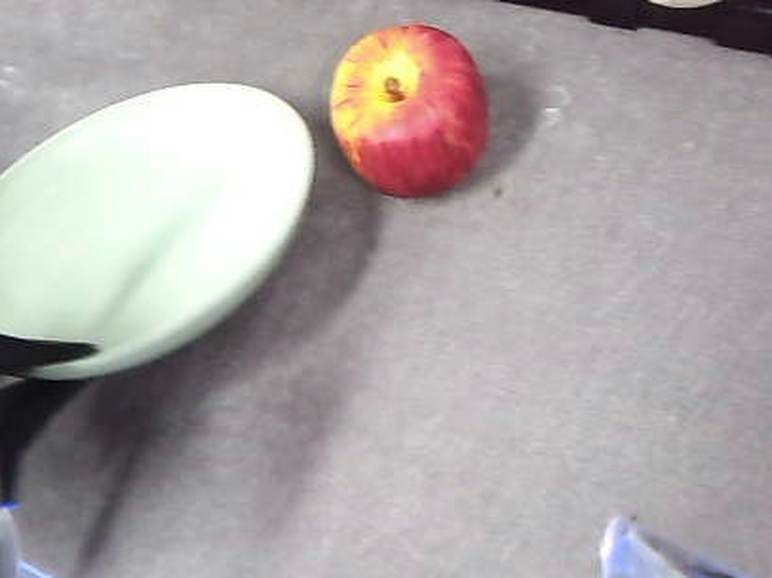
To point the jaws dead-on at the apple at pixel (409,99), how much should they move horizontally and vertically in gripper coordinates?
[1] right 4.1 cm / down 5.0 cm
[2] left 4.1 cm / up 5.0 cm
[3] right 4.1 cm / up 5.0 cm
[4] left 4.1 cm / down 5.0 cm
3
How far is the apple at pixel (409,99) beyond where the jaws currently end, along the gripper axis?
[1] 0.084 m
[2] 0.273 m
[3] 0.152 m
2
